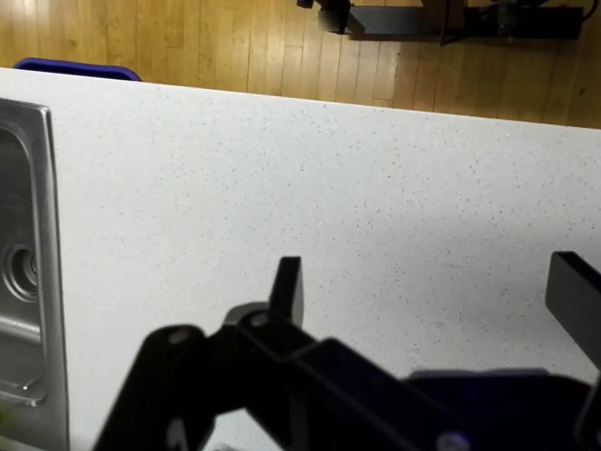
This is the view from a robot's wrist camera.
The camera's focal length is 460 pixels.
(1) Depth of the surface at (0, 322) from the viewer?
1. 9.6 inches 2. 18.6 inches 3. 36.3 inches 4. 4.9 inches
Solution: 3. 36.3 inches
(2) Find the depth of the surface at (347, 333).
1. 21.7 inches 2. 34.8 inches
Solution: 1. 21.7 inches
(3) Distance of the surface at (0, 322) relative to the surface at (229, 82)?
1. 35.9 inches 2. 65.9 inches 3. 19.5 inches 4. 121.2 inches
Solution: 1. 35.9 inches
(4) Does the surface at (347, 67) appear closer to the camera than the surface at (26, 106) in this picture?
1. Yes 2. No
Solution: 2. No
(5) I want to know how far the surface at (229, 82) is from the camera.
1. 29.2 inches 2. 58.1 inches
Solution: 2. 58.1 inches
